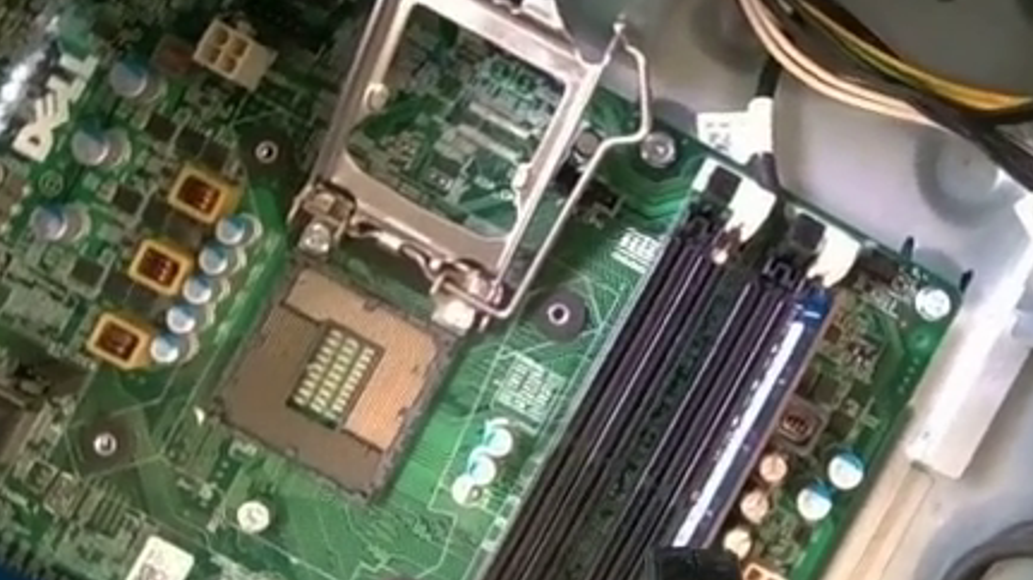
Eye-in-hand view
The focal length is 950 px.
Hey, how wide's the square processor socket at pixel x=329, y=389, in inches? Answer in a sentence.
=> The width of the square processor socket at pixel x=329, y=389 is 1.6 inches.
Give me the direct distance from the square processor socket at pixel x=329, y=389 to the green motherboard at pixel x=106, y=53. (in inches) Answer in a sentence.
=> The distance from the square processor socket at pixel x=329, y=389 to the green motherboard at pixel x=106, y=53 is 3.5 inches.
